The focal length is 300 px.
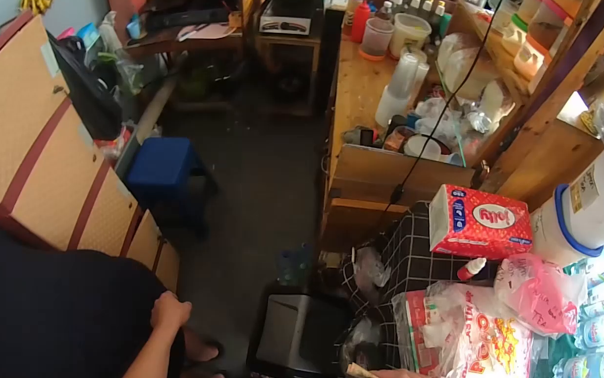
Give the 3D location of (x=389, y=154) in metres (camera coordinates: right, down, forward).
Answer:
(0.176, -0.072, 0.592)

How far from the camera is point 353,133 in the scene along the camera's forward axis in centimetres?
94.7

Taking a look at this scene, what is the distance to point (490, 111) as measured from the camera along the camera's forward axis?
663mm

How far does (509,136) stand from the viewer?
451 millimetres

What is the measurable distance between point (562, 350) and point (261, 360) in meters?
0.826

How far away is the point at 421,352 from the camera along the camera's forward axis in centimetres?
40.0

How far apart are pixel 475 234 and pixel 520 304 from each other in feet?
0.496

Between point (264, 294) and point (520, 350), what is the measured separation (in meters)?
0.814

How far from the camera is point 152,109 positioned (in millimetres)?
1829

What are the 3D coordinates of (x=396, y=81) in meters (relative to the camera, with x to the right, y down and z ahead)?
(0.291, -0.350, 0.892)

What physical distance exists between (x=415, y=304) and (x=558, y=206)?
306 mm

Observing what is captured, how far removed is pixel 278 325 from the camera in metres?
0.892

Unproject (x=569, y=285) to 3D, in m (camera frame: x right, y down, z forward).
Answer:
(0.456, 0.154, 0.346)

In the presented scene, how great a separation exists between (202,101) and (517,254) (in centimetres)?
210.0

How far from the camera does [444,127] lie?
0.781 meters

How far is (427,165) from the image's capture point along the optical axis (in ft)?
1.961

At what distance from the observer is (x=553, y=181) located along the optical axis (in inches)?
24.16
